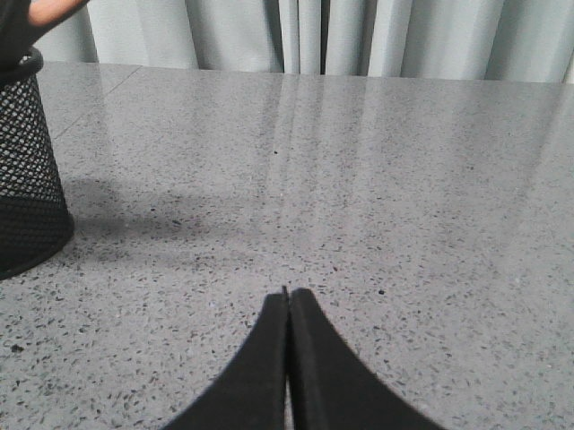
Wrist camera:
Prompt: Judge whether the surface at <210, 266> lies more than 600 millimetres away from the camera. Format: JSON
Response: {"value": false}

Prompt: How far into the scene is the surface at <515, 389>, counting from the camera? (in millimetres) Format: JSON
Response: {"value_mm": 174}

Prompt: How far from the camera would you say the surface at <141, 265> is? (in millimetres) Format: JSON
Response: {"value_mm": 229}

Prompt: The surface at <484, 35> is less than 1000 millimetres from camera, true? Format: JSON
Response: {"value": true}

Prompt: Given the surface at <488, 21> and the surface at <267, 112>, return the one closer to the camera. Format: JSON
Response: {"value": "surface at <267, 112>"}

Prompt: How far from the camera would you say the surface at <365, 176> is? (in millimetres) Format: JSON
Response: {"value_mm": 329}

